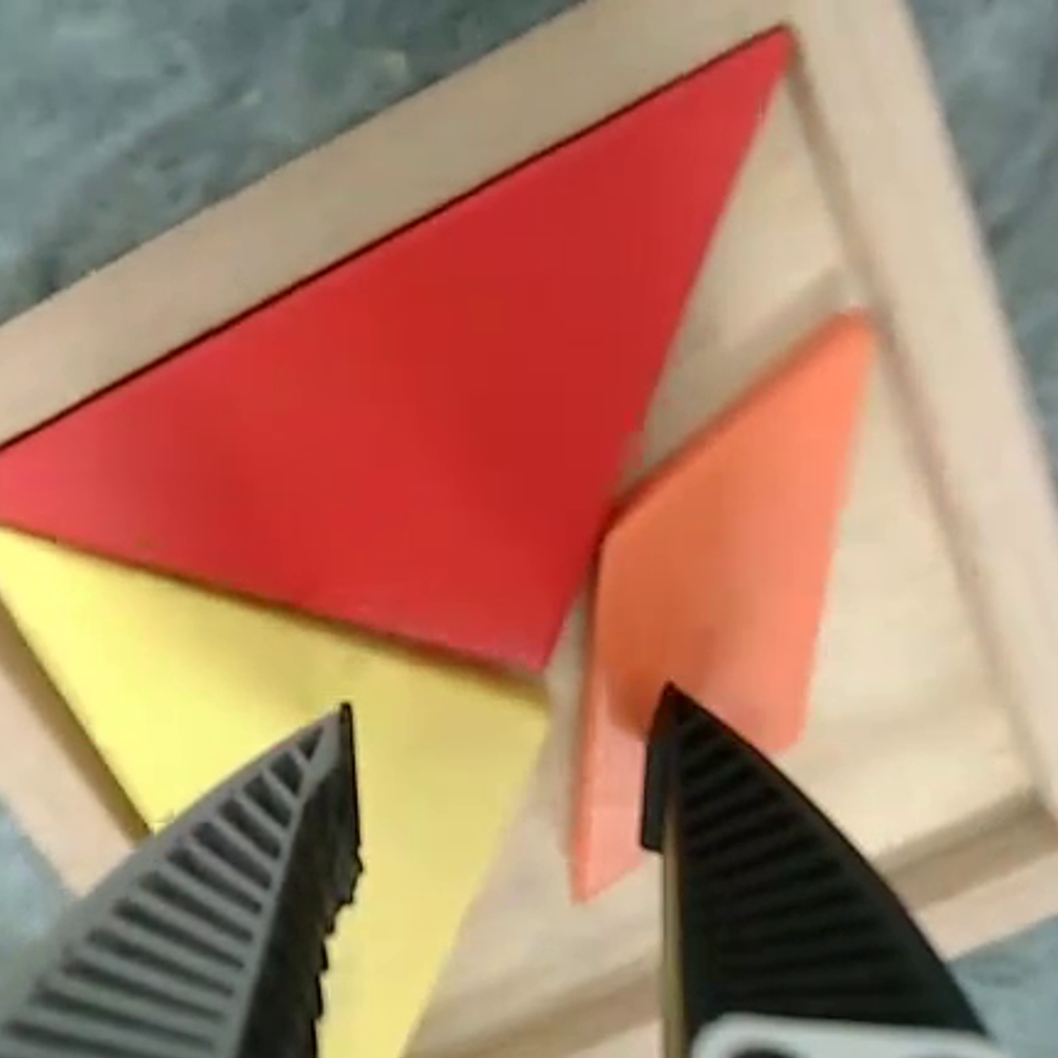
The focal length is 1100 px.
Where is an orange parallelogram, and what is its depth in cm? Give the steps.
Location: (733, 576)
Endpoints: (593, 586), (820, 626)
Size in the image = √((820 − 593)² + (626 − 586)²) = 230 px
Actual size ≈ 2.8 cm
Depth = focal length × actual size ÷ size in the image = 1100 × 2.8 ÷ 230 = 13.4 cm
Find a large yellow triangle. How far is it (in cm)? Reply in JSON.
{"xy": [422, 797], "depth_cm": 13.3}
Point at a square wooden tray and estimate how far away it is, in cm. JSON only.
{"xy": [988, 341], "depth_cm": 11.6}
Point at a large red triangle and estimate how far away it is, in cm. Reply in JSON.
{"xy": [415, 417], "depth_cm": 11.6}
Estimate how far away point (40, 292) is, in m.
0.118
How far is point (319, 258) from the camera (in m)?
0.111
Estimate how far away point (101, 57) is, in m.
0.110
